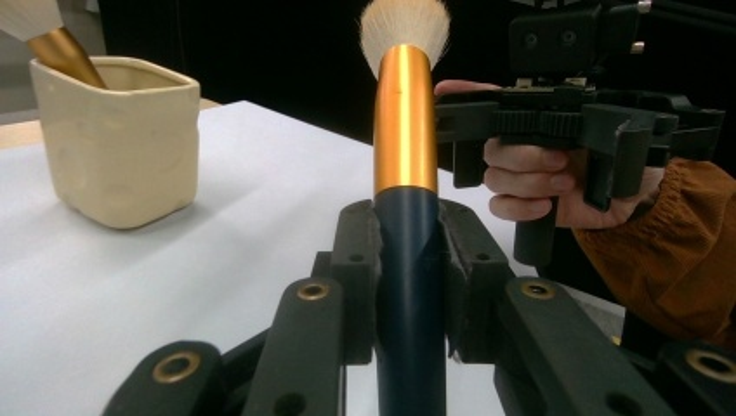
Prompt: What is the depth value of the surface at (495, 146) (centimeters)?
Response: About 21.9cm.

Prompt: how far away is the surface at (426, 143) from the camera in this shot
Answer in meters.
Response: About 0.093m.

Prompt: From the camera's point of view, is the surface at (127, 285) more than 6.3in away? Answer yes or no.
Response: Yes.

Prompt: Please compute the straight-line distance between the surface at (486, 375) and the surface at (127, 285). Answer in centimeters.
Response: About 24.4cm.

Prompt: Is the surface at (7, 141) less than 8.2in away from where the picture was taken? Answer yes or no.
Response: No.

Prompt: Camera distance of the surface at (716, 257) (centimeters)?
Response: About 26.1cm.

